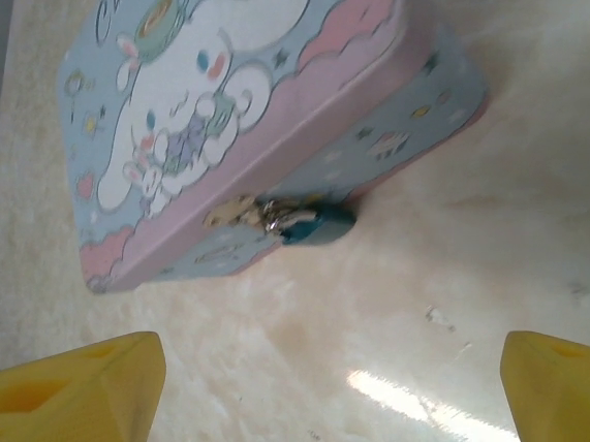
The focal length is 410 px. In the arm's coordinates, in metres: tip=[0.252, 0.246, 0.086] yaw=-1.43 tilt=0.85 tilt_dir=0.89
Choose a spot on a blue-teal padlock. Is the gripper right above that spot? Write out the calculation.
Blue-teal padlock: pixel (316, 223)
Spot straight below the gripper: (455, 312)
Error right in the image ≈ -0.045 m
Error up in the image ≈ 0.035 m
Image right, in the arm's axes = (cos(yaw), sin(yaw)) = (cos(-1.43), sin(-1.43)) = (0.140, -0.990)
Image up, in the arm's axes = (-sin(yaw), cos(yaw)) = (0.990, 0.140)
Move = error right × image right + error up × image up = -0.045 × (0.140, -0.990) + 0.035 × (0.990, 0.140) = (0.028, 0.049) m
Goal = tip + move = (0.252, 0.246) + (0.028, 0.049) = (0.280, 0.295) m
Length of the move = √(0.028² + 0.049²) = 0.056 m
Lined up (within 0.02 m)? 0.056 ≥ 0.02, so no
